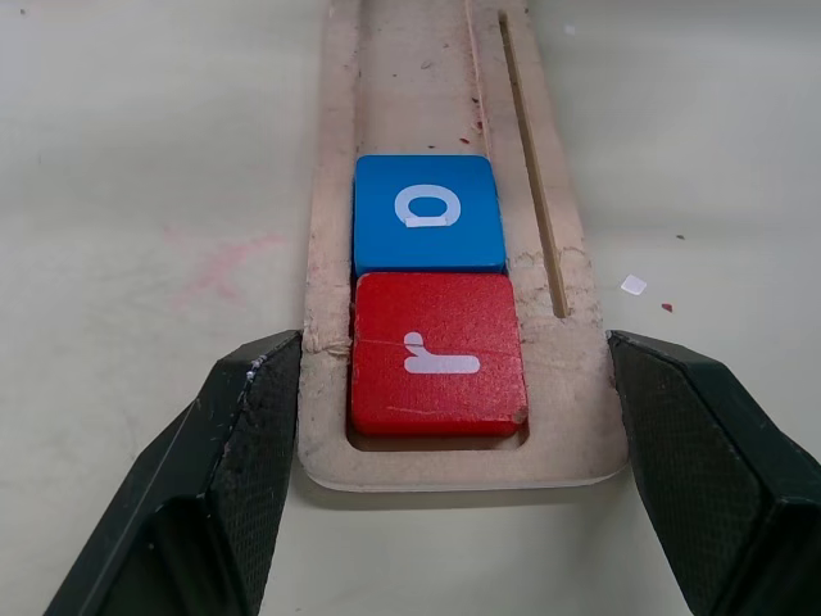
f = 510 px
> please estimate depth for the wooden tray near (426, 76)
Give it in millimeters. No need to be exact.
141 mm.
> How far away does the blue block near (426, 211) sit from the point where this was shot, in millimeters? No need to be exact.
109 mm.
> How broad is the blue block near (426, 211), in millimeters? No need to be exact.
31 mm.
> how far the wooden tray near (426, 76) from the blue block near (426, 211)
Give it in millimeters. No need to be exact.
54 mm.
